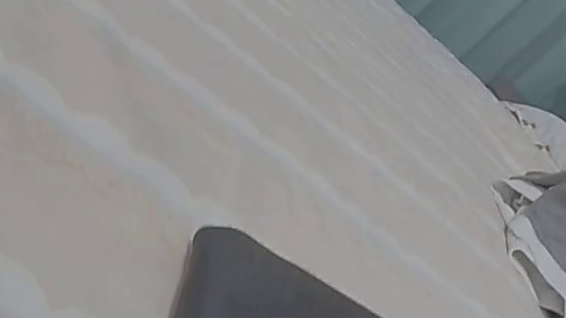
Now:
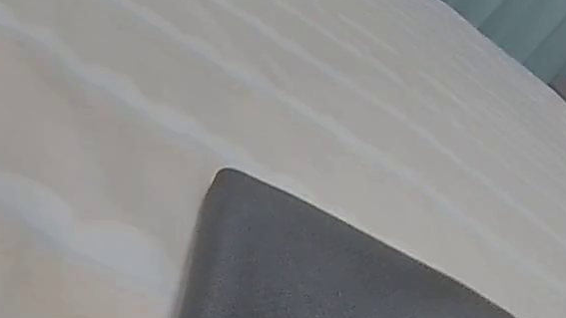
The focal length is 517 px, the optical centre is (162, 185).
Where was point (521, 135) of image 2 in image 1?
[367, 58]
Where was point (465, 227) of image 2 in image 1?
[102, 26]
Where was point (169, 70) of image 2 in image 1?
out of view
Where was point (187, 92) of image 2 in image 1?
out of view
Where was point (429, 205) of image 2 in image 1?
out of view
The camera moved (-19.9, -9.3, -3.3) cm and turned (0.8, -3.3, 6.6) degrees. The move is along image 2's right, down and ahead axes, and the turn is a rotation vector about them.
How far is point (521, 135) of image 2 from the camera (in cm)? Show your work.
In image 1: (367, 58)
Lens distortion: too large to triangulate
Estimated depth ≈ 54.1 cm
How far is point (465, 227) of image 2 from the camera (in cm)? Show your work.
In image 1: (102, 26)
Lens distortion: too large to triangulate
Estimated depth ≈ 27.3 cm
